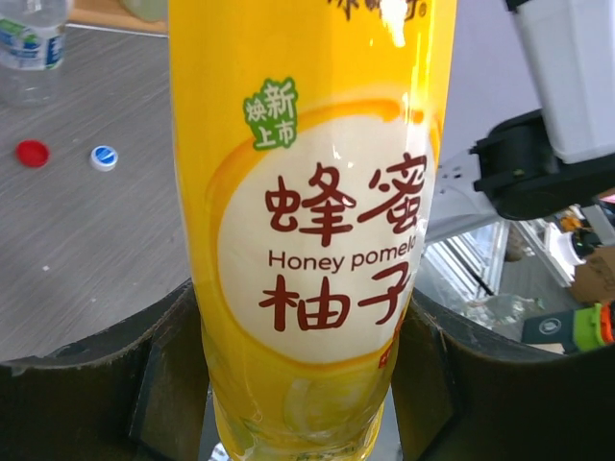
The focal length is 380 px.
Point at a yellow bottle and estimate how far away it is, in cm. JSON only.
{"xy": [310, 101], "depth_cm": 6.4}
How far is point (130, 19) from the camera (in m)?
0.580
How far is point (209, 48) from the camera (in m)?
0.064
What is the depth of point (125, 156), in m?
0.523
